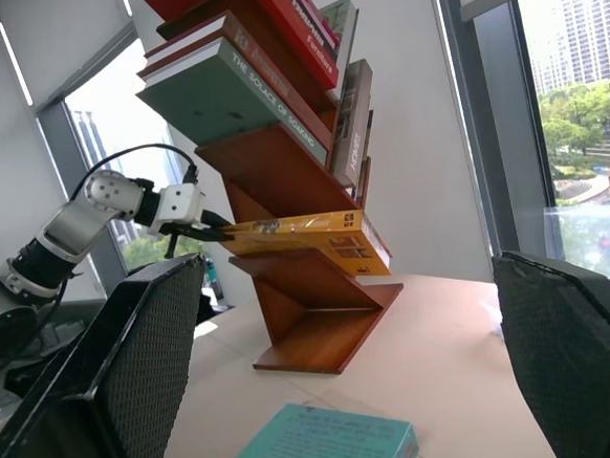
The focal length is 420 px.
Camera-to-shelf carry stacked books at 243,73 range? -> 48.6 cm
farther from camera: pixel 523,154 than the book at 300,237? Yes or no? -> Yes
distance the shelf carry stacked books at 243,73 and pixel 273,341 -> 42.2 cm
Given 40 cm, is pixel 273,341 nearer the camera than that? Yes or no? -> No
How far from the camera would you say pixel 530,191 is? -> 85.2 cm
